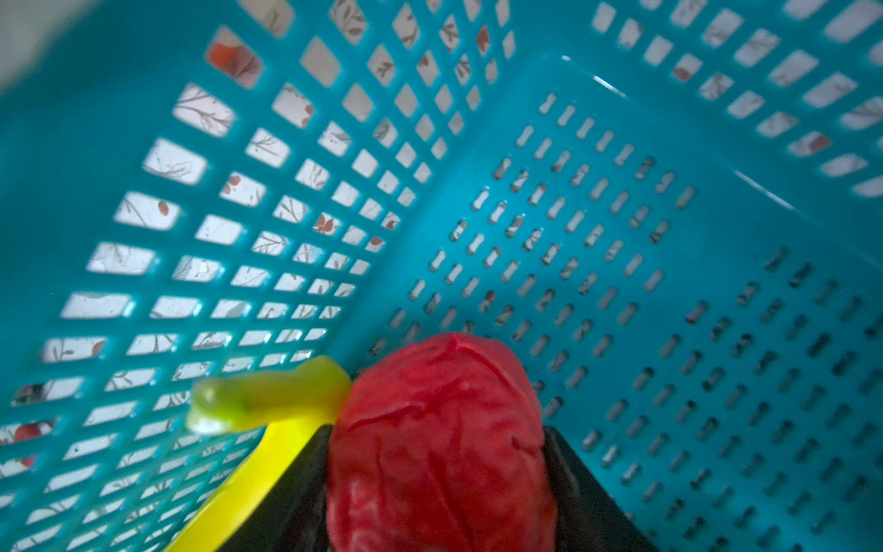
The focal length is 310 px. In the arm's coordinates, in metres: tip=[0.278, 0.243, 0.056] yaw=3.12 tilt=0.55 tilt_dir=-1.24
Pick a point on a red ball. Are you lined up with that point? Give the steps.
Red ball: pixel (439, 481)
Spot straight below the gripper: (434, 444)
Offset right in the image: about 0.006 m
Offset up in the image: about 0.005 m, ignoring height (the point only appears below the landing spot because of the viewpoint)
Image right, in the arm's axes = (cos(yaw), sin(yaw)) = (cos(3.12), sin(3.12)) = (-1.000, 0.022)
Image up, in the arm's axes = (-sin(yaw), cos(yaw)) = (-0.022, -1.000)
Move = offset right * image right + offset up * image up = 0.006 * (-1.000, 0.022) + 0.005 * (-0.022, -1.000) = (-0.006, -0.005) m
Goal = tip + move = (0.278, 0.243) + (-0.006, -0.005) = (0.272, 0.238) m
Distance to move = sqrt((-0.006)^2 + (-0.005)^2) = 0.008 m
Lined up (within 0.02 m)? 0.008 < 0.02, so yes
